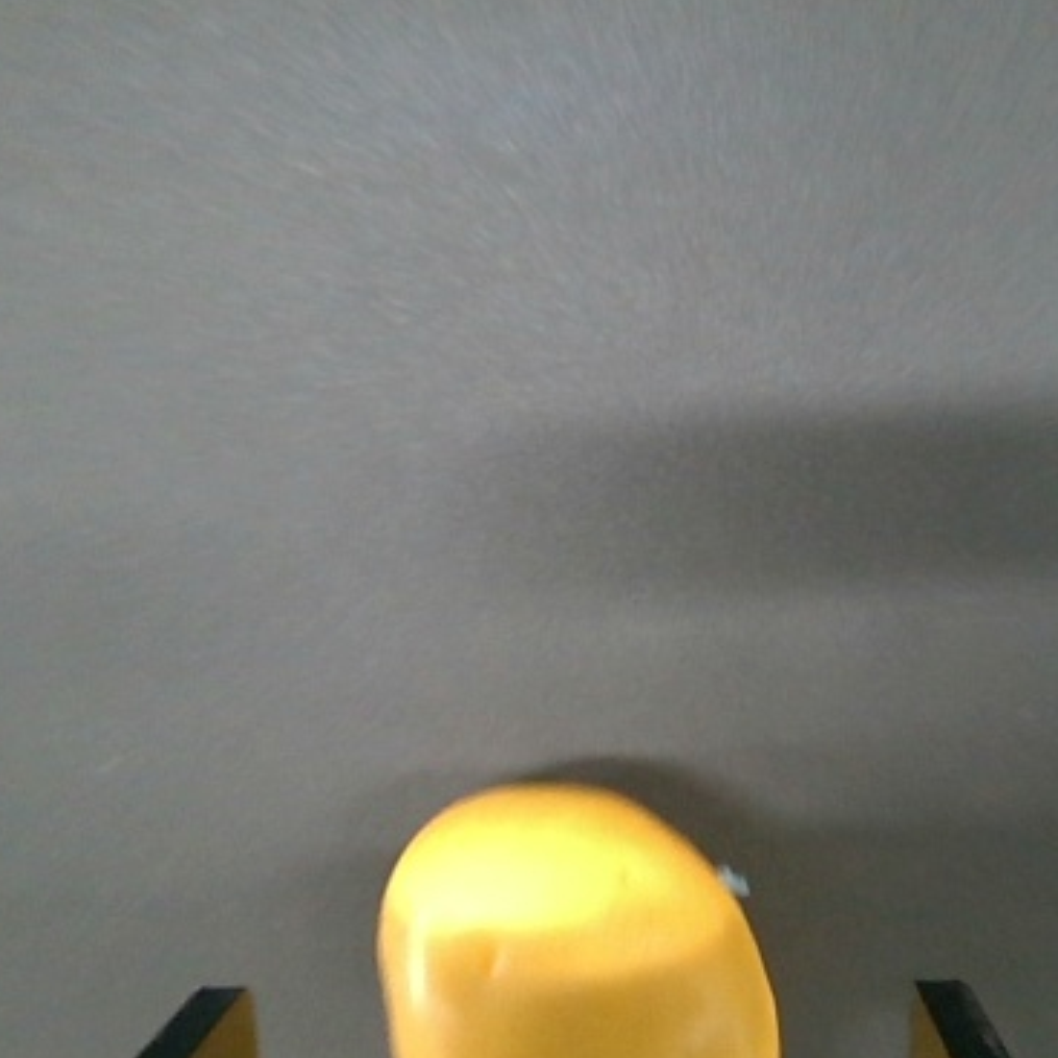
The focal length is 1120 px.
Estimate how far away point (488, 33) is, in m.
0.172
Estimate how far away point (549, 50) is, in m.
0.172
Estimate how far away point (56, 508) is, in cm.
19.7
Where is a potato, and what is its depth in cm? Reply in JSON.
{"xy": [578, 1042], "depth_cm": 16.9}
